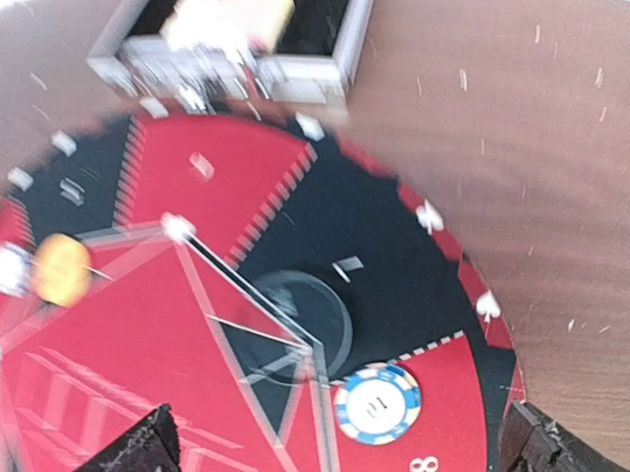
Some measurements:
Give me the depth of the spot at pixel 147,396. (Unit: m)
The camera is 0.216 meters from the spot at pixel 147,396.
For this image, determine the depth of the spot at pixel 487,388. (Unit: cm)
Estimated at 18.6 centimeters.
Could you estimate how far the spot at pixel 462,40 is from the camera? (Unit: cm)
It's about 26.1 centimeters away.
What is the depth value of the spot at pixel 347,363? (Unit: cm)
It's 20.3 centimeters away.
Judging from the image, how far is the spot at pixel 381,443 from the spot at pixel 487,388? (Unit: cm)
6.3 centimeters or so.
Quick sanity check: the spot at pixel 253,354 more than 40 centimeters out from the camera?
No.
